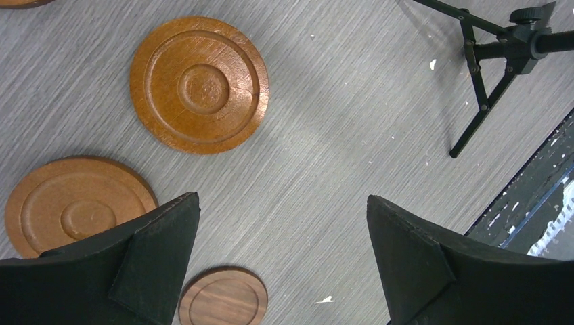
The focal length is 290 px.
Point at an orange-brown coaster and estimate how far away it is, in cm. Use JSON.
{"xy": [197, 74], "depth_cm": 23.7}
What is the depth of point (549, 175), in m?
0.377
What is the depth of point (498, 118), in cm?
33.4
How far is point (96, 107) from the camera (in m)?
0.229
